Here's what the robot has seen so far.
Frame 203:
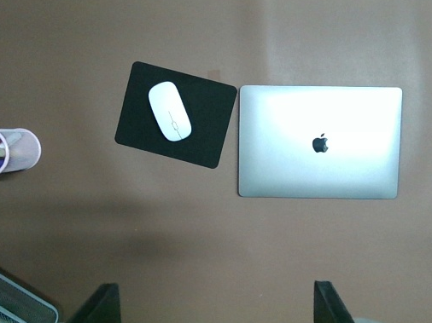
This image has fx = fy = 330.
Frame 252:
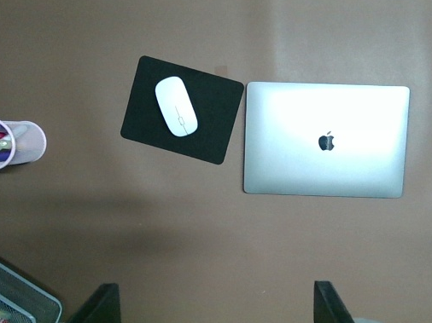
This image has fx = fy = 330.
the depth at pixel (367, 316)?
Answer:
0.631 m
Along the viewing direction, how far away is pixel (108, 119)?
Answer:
0.656 m
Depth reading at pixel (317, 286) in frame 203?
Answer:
0.147 m
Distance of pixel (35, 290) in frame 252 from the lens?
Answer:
0.655 m
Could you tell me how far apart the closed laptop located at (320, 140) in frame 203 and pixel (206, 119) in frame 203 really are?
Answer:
0.219 m
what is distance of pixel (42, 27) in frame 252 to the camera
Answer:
0.655 m
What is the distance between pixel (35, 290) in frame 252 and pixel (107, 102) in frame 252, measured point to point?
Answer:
0.390 m
